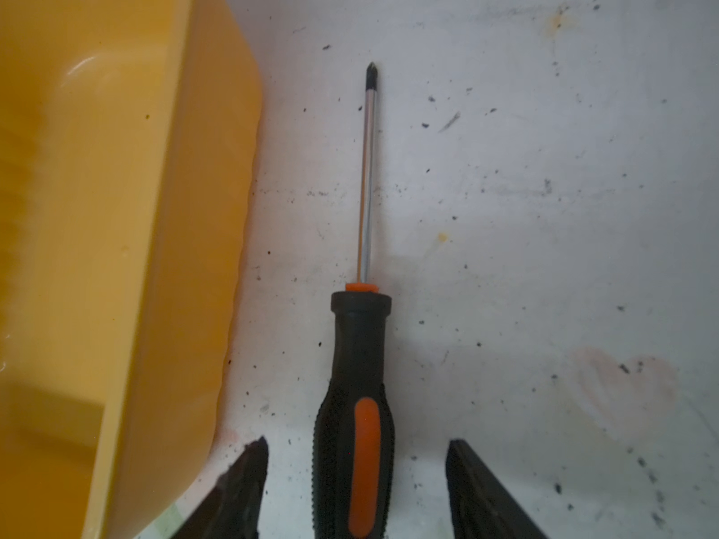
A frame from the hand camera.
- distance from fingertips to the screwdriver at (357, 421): 1cm.
